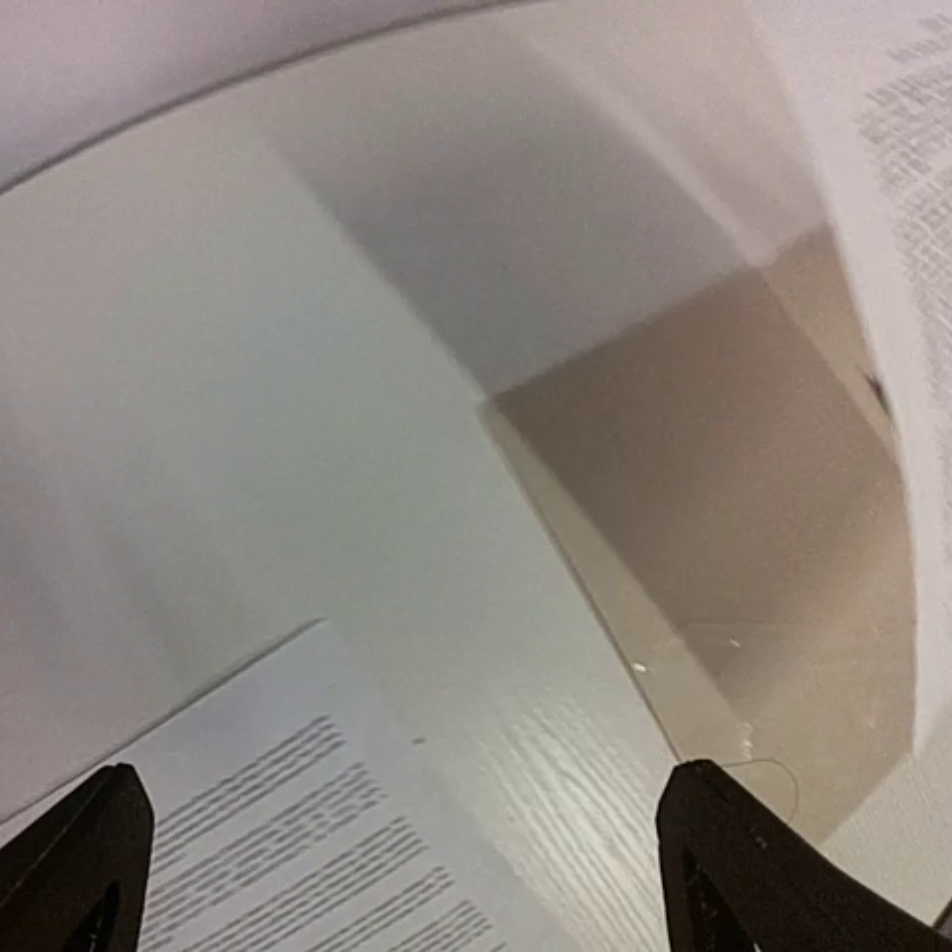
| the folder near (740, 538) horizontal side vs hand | Right |
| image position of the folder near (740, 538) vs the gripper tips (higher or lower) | Higher |
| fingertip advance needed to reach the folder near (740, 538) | 21.9 cm |
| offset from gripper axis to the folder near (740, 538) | 17.9 cm right, then 8.8 cm down |
